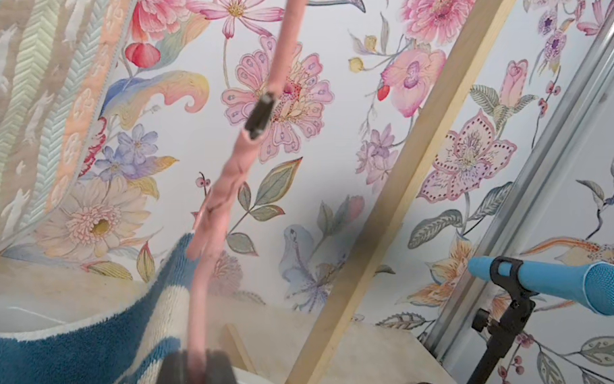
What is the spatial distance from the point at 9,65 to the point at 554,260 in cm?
82.7

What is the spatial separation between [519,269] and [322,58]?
1.135ft

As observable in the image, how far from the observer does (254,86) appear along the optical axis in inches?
21.78

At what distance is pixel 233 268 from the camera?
656mm

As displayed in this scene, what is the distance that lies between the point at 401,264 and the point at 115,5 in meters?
0.62

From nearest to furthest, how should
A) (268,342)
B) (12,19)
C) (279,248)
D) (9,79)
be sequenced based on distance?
(12,19)
(9,79)
(268,342)
(279,248)

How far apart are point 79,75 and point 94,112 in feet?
0.19

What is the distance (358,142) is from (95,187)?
364 mm

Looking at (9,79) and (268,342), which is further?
(268,342)

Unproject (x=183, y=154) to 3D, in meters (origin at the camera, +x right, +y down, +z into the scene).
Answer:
(-0.154, -0.043, 0.543)

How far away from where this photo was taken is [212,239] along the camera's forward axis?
0.11 metres

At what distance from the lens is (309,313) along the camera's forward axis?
76.0 cm

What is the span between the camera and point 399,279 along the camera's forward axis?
0.84 meters

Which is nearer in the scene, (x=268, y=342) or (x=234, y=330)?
(x=234, y=330)

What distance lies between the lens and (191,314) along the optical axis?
98 millimetres

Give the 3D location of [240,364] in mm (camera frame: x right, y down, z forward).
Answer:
(-79, 176, 528)

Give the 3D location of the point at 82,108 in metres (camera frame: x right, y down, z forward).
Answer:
(-0.192, -0.066, 0.354)

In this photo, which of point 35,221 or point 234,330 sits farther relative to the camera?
point 234,330

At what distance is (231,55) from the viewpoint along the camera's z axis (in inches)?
20.48

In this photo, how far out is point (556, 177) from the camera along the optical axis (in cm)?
85.0

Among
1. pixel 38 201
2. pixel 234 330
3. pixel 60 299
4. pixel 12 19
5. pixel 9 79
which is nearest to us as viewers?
pixel 12 19

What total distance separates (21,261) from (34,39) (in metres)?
0.34

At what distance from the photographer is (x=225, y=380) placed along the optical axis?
0.09 m
